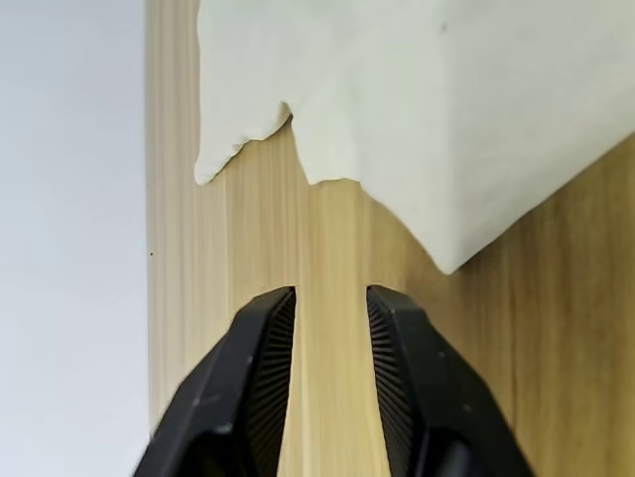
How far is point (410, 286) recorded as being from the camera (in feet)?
0.397

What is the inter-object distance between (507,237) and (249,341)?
0.086 meters

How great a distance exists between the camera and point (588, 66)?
3.42 inches

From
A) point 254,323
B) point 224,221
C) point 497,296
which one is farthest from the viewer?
point 224,221

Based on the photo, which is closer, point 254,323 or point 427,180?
point 254,323

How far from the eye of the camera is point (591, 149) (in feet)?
0.289

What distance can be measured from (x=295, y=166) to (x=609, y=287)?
153 mm

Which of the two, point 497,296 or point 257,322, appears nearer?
point 257,322

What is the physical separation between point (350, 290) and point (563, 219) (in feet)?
0.280

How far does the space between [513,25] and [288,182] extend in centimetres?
12.8

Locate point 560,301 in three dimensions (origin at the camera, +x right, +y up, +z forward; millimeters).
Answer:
(70, -13, 88)

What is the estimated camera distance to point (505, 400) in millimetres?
95

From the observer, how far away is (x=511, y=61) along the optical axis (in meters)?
0.099

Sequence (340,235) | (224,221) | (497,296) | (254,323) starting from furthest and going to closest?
1. (224,221)
2. (340,235)
3. (497,296)
4. (254,323)

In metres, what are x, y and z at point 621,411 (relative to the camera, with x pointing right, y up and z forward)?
(0.082, -0.042, 0.080)

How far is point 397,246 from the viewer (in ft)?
0.415

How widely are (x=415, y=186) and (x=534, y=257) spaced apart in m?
0.049

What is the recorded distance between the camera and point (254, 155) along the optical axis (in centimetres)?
22.5

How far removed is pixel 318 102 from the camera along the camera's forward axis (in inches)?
6.05

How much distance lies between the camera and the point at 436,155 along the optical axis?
0.116m

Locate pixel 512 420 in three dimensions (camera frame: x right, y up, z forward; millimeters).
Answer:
(60, -51, 94)

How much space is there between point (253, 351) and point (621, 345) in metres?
0.098

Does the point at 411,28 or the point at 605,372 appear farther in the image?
the point at 411,28
